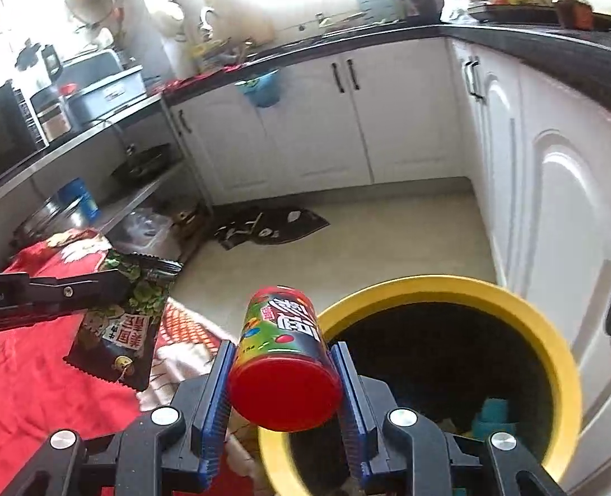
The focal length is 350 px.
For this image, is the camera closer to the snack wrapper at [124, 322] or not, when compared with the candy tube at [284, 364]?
no
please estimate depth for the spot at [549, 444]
It's roughly 18 centimeters from the lens.
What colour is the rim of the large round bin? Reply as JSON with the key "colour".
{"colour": "yellow"}
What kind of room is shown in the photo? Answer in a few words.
A kitchen
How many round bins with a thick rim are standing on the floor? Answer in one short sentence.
There is one round bin.
